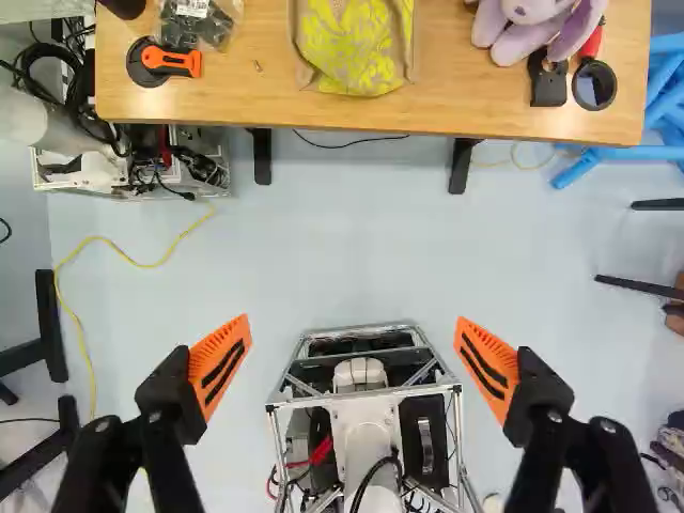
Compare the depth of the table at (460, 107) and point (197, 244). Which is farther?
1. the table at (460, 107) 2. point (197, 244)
2.
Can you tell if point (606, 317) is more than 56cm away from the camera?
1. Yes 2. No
1.
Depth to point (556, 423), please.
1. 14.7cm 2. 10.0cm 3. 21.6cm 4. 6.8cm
2.
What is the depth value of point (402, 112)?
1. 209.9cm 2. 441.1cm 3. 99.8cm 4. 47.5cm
4.
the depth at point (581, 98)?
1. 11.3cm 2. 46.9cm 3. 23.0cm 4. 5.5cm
2.
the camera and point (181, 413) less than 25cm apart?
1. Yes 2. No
1.
